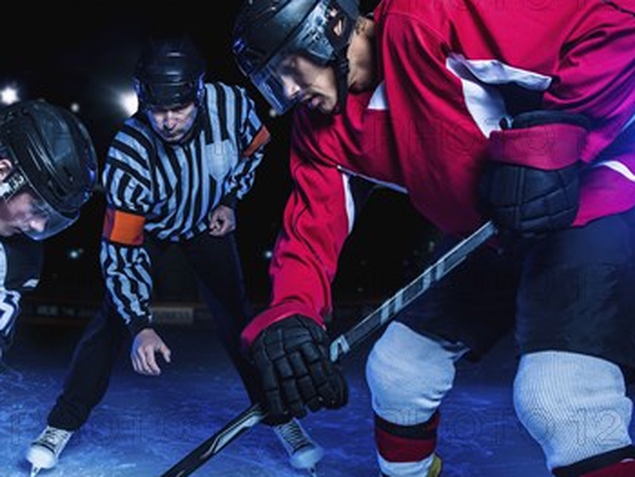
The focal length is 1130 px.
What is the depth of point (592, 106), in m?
2.153
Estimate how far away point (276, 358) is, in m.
2.223
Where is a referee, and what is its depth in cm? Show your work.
Pixel: (160, 214)
Endpoints: (55, 465), (189, 40)
Span in the image = sqrt((189 - 55)^2 + (465 - 40)^2) = 446 px
Physical span: about 130.6 cm
Depth = focal length * physical span / span in the image = 1130 * 130.6 / 446 = 330.9 cm
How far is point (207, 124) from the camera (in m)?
3.304
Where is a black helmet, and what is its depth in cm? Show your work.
Pixel: (44, 158)
Endpoints: (13, 104), (77, 218)
Span in the image = sqrt((77 - 13)^2 + (218 - 104)^2) = 131 px
Physical span: about 27.2 cm
Depth = focal length * physical span / span in the image = 1130 * 27.2 / 131 = 234.6 cm
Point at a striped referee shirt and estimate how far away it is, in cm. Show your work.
Pixel: (173, 189)
Endpoints: (106, 287), (244, 89)
Span in the image = sqrt((244 - 106)^2 + (287 - 89)^2) = 241 px
Physical span: about 70.5 cm
Depth = focal length * physical span / span in the image = 1130 * 70.5 / 241 = 330.6 cm
